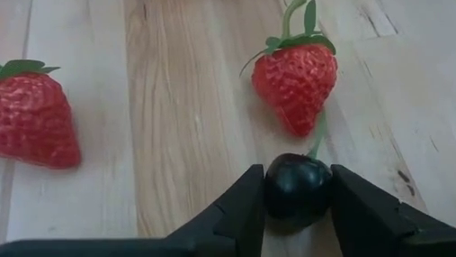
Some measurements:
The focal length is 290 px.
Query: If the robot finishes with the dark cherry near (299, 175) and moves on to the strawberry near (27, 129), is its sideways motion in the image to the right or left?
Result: left
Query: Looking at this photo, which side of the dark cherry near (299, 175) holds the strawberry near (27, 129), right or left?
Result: left
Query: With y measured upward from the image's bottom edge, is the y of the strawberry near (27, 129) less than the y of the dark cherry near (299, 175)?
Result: no
